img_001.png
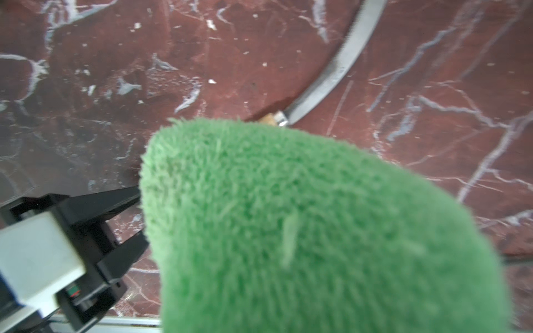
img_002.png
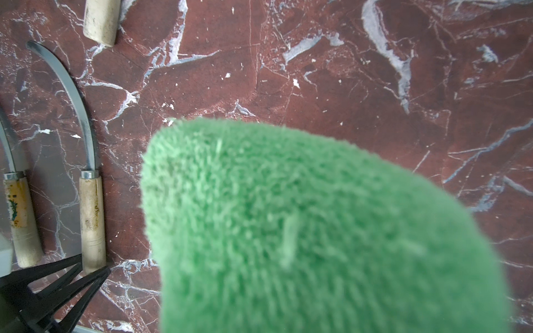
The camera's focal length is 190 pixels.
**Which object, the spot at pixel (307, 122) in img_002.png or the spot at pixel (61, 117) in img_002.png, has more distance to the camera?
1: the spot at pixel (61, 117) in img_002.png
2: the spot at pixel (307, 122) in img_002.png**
1

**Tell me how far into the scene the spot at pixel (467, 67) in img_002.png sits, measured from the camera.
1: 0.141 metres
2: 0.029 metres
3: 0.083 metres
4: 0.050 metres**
1

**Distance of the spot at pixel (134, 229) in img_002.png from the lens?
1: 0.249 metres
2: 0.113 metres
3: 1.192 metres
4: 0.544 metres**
1

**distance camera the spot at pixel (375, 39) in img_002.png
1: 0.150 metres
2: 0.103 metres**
1

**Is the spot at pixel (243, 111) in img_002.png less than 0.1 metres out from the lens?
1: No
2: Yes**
1

